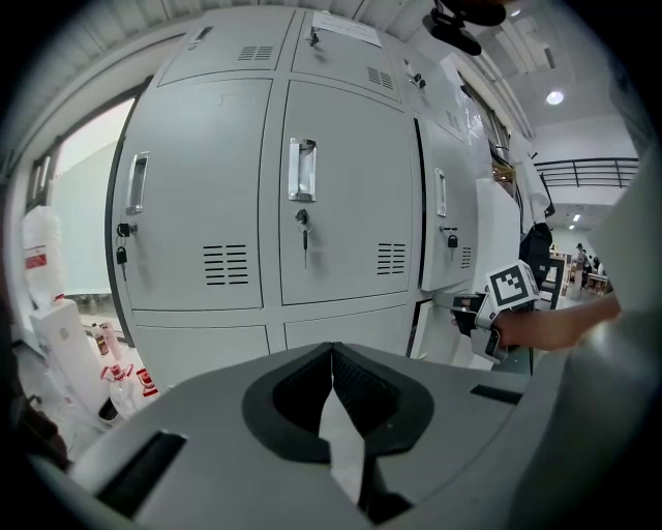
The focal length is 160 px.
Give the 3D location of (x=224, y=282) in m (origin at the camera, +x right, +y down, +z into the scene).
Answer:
(-0.160, 0.024, 0.211)

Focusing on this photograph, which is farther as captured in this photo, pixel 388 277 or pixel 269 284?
pixel 388 277

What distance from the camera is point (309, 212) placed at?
0.235m

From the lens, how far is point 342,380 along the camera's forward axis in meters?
0.089

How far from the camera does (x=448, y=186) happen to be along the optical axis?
0.302 metres

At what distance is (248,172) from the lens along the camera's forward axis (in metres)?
0.198

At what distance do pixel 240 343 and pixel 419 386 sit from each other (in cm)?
27.2

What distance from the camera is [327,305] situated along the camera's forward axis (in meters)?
0.267

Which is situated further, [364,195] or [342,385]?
[364,195]

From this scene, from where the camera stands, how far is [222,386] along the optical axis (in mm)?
51

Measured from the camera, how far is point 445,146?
11.71 inches

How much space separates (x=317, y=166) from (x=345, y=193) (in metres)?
0.065

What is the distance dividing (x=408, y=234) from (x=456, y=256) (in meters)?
0.185

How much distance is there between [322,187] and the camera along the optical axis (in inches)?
9.26

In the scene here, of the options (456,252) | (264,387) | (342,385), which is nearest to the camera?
(264,387)

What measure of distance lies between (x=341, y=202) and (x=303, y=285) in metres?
0.151

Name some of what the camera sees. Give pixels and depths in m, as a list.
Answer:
- closed lockers (345, 222): 0.256 m

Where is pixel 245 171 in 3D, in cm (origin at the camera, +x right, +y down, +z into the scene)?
(-12.6, -14.3, 19.6)
